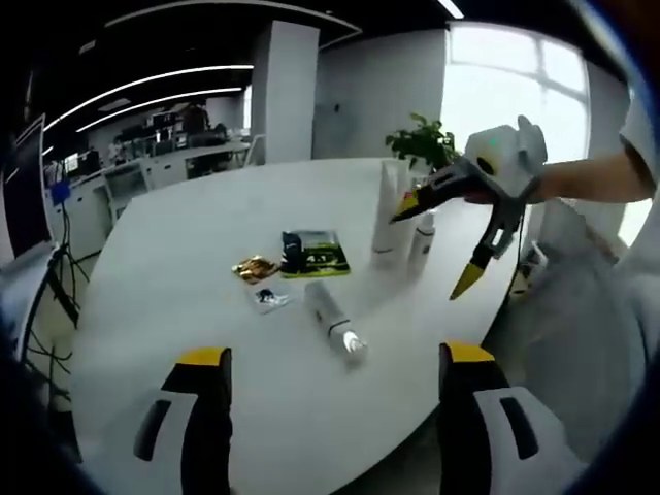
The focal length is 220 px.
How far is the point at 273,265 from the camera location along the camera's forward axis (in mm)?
373

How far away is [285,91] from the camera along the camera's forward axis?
7.498ft

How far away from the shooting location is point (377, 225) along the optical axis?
0.35 m

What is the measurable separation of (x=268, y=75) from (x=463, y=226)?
284.3 centimetres

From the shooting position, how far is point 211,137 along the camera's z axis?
8.069 ft

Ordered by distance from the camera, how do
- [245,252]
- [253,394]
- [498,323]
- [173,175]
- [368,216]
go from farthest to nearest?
1. [173,175]
2. [368,216]
3. [245,252]
4. [498,323]
5. [253,394]

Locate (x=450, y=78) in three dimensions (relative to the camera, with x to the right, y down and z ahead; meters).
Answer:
(1.339, -1.963, 1.703)

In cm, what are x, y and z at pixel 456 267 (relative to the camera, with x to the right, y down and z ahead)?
(25.1, 4.1, 40.2)

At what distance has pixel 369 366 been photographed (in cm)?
22.5

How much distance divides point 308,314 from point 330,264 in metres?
0.12

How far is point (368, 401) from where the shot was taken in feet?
0.61

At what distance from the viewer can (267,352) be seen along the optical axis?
0.759ft

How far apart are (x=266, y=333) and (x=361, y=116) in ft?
10.73

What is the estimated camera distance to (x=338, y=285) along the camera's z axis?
1.130 feet

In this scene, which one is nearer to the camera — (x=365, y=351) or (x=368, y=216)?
(x=365, y=351)

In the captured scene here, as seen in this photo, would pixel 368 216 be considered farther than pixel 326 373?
Yes

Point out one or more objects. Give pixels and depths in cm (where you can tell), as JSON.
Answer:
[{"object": "standing bottles", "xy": [397, 222]}, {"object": "silver bottle", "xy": [332, 320], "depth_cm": 24.9}, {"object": "white table", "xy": [186, 259], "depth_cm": 36.3}]

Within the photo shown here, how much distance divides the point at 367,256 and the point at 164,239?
0.48 m
